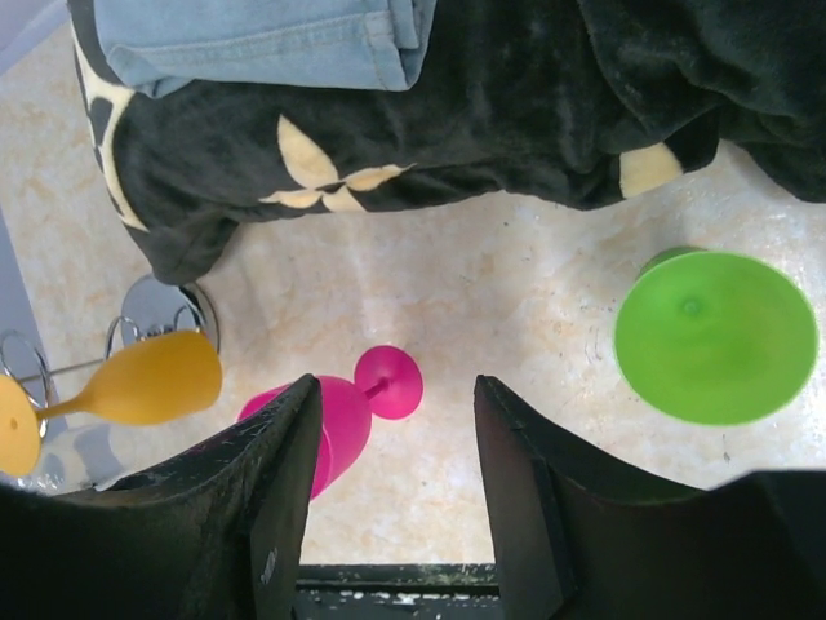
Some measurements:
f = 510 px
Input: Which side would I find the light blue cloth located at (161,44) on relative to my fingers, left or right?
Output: left
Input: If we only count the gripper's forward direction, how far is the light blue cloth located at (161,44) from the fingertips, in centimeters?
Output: approximately 18.9 centimeters
